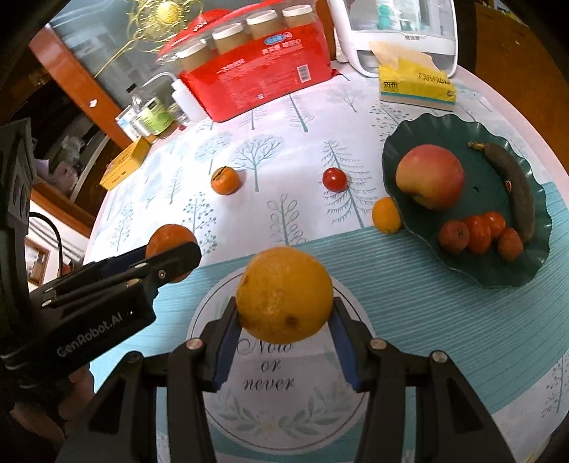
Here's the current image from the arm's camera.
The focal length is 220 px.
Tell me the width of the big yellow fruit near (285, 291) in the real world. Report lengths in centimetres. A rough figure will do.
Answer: 5 cm
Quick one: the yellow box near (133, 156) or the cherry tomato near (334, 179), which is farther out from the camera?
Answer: the yellow box
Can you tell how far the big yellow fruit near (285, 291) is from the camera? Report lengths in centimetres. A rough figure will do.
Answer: 9 cm
